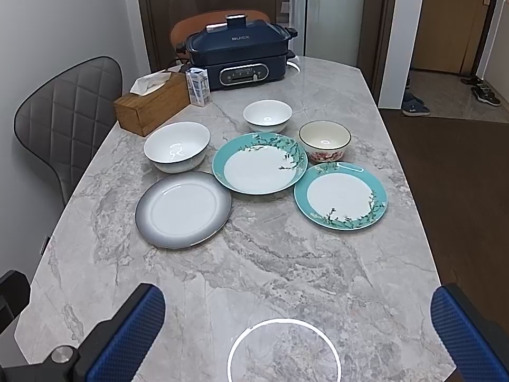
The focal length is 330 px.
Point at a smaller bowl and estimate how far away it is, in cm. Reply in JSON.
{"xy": [326, 140], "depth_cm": 75.9}
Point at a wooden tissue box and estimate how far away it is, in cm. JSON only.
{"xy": [138, 114], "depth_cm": 78.8}
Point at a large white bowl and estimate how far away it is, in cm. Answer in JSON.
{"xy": [177, 148], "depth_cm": 78.1}
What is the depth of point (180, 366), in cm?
43.1
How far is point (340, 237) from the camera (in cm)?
62.0
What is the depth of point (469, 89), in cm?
288.8
